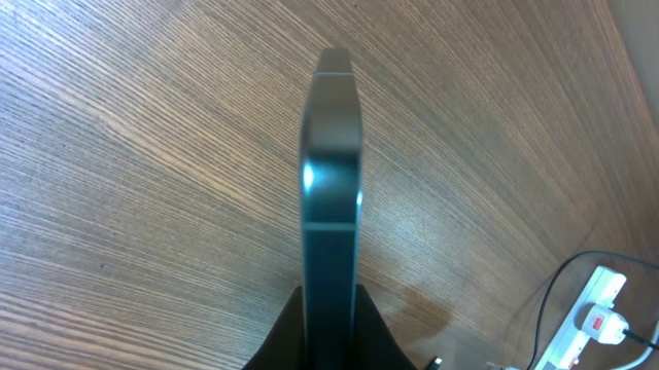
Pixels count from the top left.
* **the surface at [108, 306] distance to camera:** 24 centimeters
* **the surface at [250, 329] distance from the surface at [550, 346]:** 51 centimeters
* **deeper object, the surface at [550, 346] vs the surface at [231, 49]:** the surface at [550, 346]
* **the surface at [507, 340] camera range:** 48 centimeters
* **range the surface at [108, 306] to the surface at [231, 49]:** 21 centimeters
* **farther from viewpoint the surface at [600, 321] vs the surface at [250, 329]:** the surface at [600, 321]
